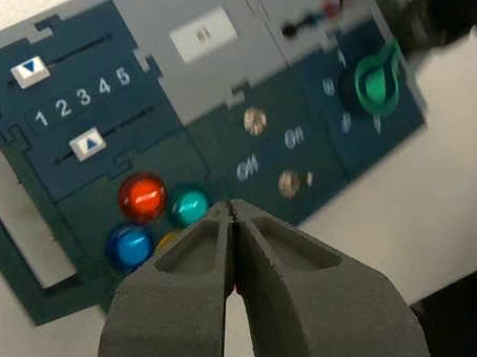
Operator: Quick check: how far is the bottom switch at pixel (288, 184) from the coloured button at pixel (142, 197)? Don't use digits.
Robot: five inches
Operator: is the coloured button at pixel (142, 197) thinner than 1.7 inches across
Robot: yes
Operator: I need to know which of the coloured button at pixel (142, 197) and the green-topped knob at pixel (376, 84) is farther from the camera.
Robot: the green-topped knob
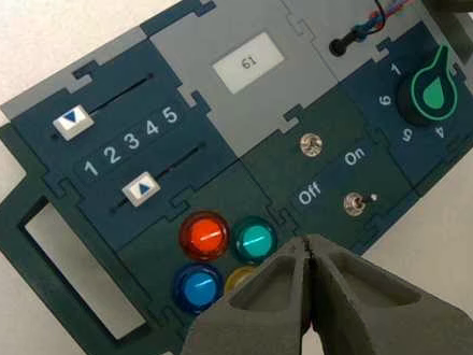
Operator: Quick check: how far is the bottom switch at pixel (355, 202) from the green knob at pixel (431, 95)? Don't use digits.
Robot: four inches
Operator: is the display at pixel (248, 68) thinner than 2 inches across
Robot: yes
